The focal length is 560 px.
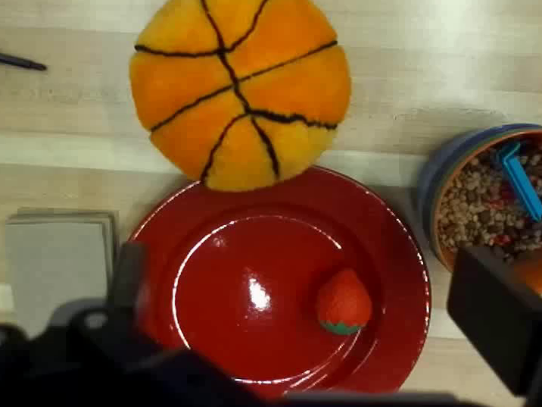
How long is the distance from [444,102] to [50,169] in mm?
304

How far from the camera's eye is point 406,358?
46.6 cm

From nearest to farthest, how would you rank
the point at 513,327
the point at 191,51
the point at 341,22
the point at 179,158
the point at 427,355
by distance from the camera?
the point at 513,327
the point at 191,51
the point at 179,158
the point at 341,22
the point at 427,355

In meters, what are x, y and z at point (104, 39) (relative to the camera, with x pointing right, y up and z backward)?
(-0.121, 0.120, -0.392)

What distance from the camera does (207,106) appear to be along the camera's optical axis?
321mm

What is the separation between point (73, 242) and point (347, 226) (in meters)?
0.213

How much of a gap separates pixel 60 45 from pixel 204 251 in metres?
0.190

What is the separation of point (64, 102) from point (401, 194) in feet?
0.887

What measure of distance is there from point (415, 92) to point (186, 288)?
0.764 ft

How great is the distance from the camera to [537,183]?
422mm

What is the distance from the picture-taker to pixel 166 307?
1.470 ft

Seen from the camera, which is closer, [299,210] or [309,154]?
[309,154]

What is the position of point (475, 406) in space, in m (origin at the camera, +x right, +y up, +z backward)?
(0.034, -0.034, -0.099)

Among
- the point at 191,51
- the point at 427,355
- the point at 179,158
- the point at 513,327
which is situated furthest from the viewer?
the point at 427,355

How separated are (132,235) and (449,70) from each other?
266 millimetres

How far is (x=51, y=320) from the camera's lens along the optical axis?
0.436 m

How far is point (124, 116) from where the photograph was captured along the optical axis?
1.346ft

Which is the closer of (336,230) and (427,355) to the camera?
(336,230)

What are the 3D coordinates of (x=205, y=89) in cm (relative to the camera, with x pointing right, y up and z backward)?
(-3.8, 6.5, -31.7)

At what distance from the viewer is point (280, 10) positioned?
0.321m

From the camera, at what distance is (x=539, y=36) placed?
1.410 ft

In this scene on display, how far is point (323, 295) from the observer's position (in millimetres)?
449

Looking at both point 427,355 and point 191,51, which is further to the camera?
point 427,355
